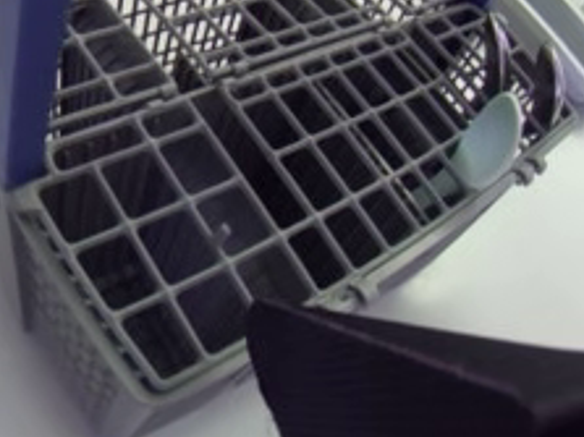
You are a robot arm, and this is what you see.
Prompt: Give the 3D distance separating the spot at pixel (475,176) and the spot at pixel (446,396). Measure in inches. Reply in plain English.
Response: From the spot at pixel (475,176) to the spot at pixel (446,396) it is 5.7 inches.

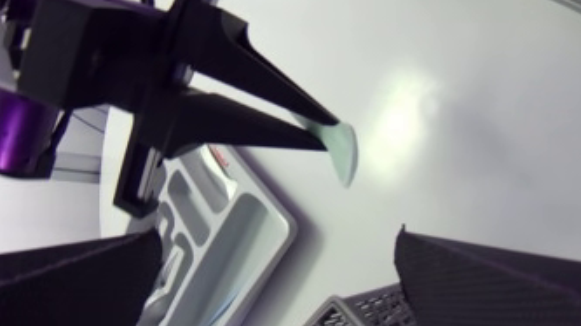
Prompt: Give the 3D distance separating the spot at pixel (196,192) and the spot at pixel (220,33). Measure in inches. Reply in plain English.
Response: From the spot at pixel (196,192) to the spot at pixel (220,33) it is 13.1 inches.

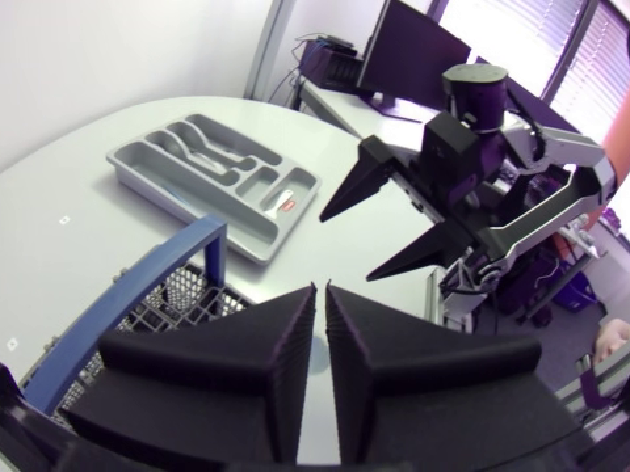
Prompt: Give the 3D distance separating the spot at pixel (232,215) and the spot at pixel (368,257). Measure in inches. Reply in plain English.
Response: From the spot at pixel (232,215) to the spot at pixel (368,257) it is 10.2 inches.

